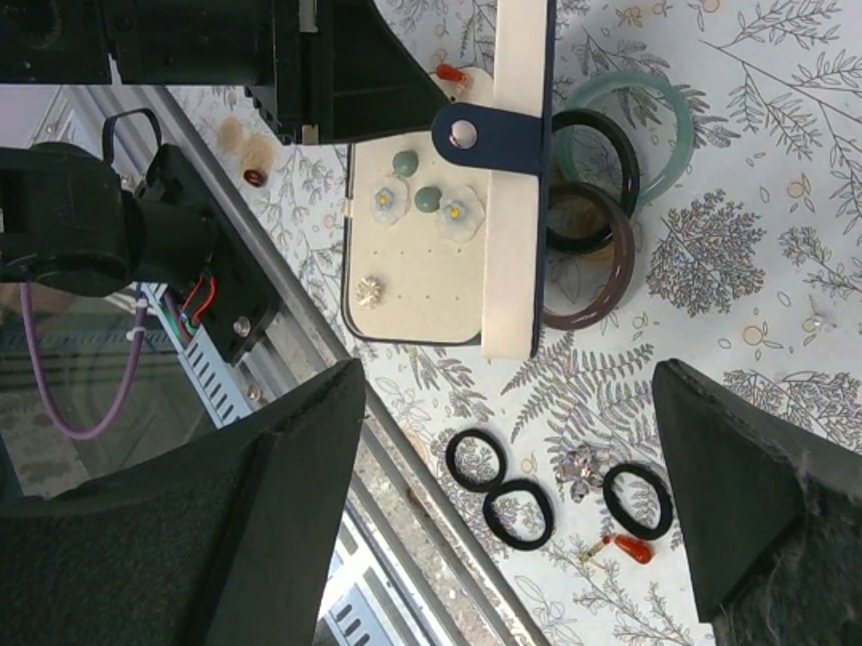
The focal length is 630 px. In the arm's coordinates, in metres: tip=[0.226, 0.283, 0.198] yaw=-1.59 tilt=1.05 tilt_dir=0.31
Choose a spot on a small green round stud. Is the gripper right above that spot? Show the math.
Small green round stud: pixel (427, 200)
Going straight down, the gripper lands at: (698, 357)
Error right in the picture ≈ -0.136 m
Error up in the picture ≈ 0.087 m
Picture right, in the arm's axes = (cos(yaw), sin(yaw)) = (cos(-1.59), sin(-1.59)) = (-0.019, -1.000)
Picture up, in the arm's axes = (-sin(yaw), cos(yaw)) = (1.000, -0.019)
Move = error right × picture right + error up × picture up = -0.136 × (-0.019, -1.000) + 0.087 × (1.000, -0.019) = (0.090, 0.134) m
New position = tip + move = (0.226, 0.283) + (0.090, 0.134) = (0.316, 0.417) m
Length of the move = √(0.090² + 0.134²) = 0.161 m
Lined up (within 0.02 m)? 0.161 ≥ 0.02, so no
